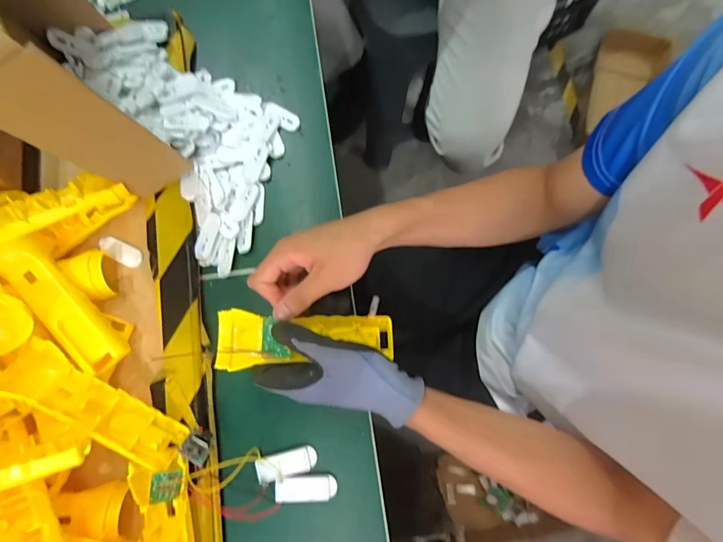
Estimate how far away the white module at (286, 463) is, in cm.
36.6
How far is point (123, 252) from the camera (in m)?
0.395
